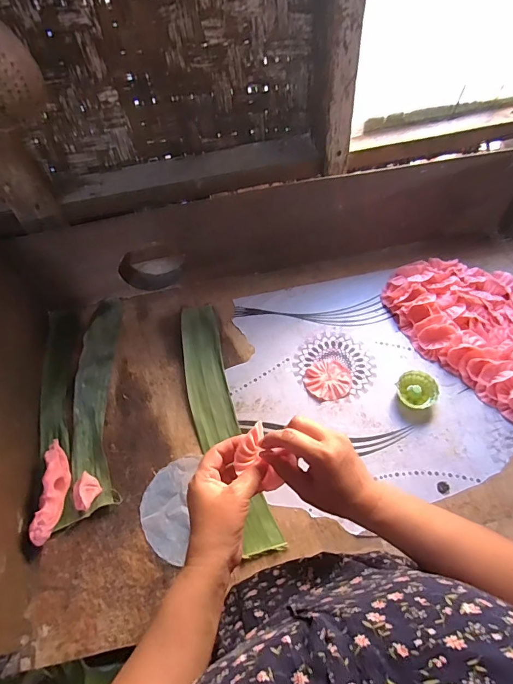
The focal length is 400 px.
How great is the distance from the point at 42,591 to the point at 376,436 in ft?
1.66

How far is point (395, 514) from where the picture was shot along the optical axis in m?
0.36

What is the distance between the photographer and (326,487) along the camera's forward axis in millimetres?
368

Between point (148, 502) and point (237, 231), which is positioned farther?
point (237, 231)

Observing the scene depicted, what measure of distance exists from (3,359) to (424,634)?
0.60m

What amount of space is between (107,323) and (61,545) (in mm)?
368

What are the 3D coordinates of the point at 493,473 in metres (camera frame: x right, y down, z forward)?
(0.335, 0.186, 0.565)

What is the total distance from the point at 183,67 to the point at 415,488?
0.74 meters

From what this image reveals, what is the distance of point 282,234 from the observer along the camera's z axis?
74.8 centimetres

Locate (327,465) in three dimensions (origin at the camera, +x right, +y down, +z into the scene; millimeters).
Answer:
(65, 113, 365)

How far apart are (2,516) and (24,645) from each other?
0.16m

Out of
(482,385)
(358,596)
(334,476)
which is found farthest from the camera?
(482,385)

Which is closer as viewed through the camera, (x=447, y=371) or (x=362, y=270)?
(x=447, y=371)

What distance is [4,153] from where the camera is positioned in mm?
564

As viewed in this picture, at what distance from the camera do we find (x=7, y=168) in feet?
1.91

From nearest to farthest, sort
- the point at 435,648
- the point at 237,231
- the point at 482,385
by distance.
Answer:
the point at 435,648 → the point at 482,385 → the point at 237,231

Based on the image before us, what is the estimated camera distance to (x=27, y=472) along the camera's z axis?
0.58m

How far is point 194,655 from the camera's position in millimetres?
311

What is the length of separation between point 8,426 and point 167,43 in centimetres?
61.5

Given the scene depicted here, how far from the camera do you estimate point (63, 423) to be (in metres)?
0.64

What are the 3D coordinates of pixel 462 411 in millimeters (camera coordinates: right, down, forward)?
(319, 108, 619)

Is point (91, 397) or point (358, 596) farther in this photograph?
point (91, 397)

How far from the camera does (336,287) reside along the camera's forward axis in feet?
2.51
